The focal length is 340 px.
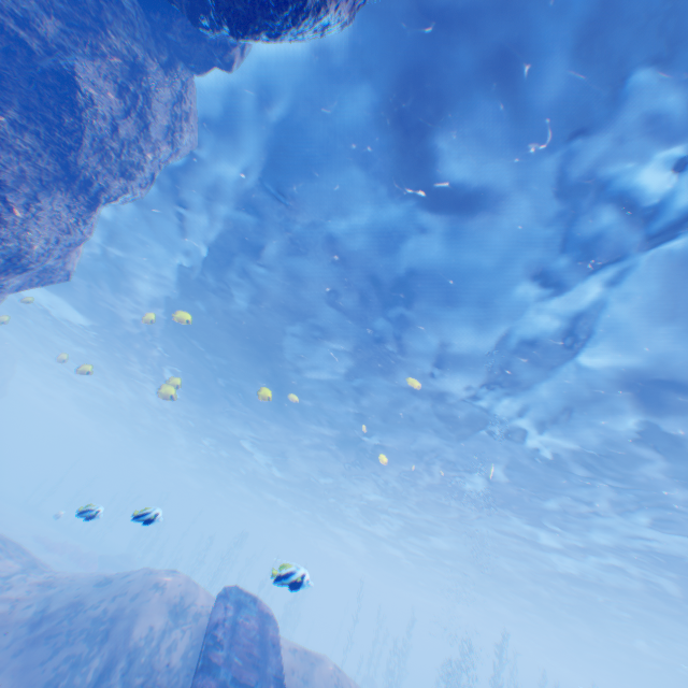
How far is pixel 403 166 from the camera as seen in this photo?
8.30 m

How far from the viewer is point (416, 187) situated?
28.1 feet

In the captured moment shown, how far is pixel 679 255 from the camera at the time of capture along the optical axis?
7.47 meters

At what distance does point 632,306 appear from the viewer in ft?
28.5

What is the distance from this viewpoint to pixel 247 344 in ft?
57.8

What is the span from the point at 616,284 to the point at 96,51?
1223 centimetres

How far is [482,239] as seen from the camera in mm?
8883

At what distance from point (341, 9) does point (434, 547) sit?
37.7 metres

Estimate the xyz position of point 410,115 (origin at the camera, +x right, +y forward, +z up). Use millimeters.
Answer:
(1437, 7477, 4965)

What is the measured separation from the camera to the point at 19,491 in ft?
191

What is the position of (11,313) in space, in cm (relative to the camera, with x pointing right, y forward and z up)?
(-2823, 2919, 260)

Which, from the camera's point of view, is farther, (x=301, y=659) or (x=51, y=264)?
(x=301, y=659)

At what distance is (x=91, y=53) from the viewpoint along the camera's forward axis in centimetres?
649

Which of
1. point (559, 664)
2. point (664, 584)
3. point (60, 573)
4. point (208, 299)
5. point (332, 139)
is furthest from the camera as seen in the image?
point (559, 664)

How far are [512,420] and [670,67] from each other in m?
11.4

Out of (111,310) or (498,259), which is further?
(111,310)

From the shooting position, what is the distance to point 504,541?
24.3 meters

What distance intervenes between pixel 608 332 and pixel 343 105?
29.7 feet

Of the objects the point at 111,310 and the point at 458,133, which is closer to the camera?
the point at 458,133

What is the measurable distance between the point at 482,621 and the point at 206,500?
56.9m

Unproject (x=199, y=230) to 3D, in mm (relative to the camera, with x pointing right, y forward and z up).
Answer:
(-5346, 12719, 4193)

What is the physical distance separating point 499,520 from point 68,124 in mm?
26631

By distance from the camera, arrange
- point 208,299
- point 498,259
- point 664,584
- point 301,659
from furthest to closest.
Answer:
1. point 664,584
2. point 208,299
3. point 301,659
4. point 498,259
